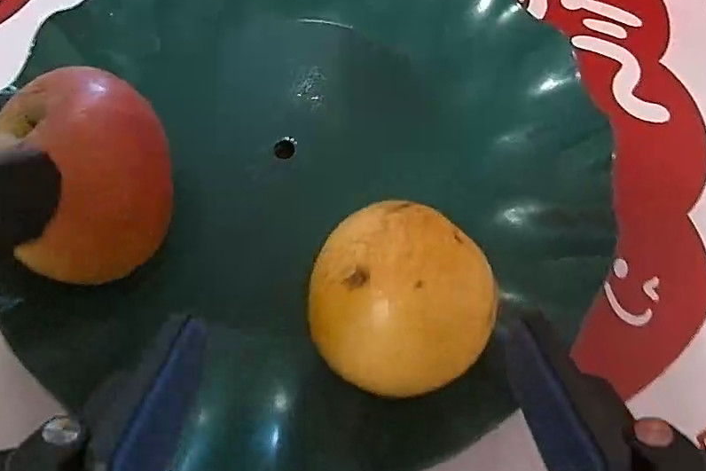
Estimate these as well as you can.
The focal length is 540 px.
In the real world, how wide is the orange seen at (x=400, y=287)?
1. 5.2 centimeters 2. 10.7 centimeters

1

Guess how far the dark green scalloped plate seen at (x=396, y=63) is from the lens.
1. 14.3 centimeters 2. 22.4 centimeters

2

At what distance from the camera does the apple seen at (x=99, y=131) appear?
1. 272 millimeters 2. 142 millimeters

2

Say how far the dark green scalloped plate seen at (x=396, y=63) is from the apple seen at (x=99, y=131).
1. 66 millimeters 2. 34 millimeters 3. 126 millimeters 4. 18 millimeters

3

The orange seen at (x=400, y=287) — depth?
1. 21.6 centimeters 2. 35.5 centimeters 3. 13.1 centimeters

3

